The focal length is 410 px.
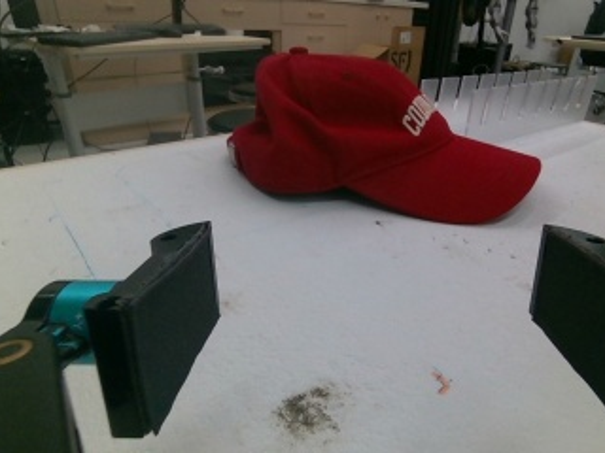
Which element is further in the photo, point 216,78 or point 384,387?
point 216,78

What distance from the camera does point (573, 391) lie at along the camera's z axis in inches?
6.22

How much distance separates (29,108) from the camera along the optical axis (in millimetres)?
2275

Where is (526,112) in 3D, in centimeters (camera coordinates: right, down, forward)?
(26.0, -13.3, 45.6)

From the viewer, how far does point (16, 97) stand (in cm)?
224.9

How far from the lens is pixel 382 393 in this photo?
15.9 cm

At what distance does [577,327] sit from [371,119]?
0.257 m

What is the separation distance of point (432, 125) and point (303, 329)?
0.208 metres

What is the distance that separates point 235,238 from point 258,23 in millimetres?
2701

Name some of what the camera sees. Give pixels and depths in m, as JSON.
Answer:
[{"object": "cap", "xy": [379, 142], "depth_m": 0.303}]

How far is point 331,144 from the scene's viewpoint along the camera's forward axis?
0.972ft

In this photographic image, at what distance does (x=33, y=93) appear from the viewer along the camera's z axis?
226.3 cm

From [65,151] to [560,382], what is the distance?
250.9cm

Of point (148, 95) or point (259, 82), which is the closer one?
point (259, 82)

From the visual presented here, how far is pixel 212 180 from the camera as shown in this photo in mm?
352

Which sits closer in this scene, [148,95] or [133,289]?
[133,289]

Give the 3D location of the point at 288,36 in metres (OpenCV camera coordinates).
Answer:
(-0.091, -1.283, 2.778)

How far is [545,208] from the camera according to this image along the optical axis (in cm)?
30.9
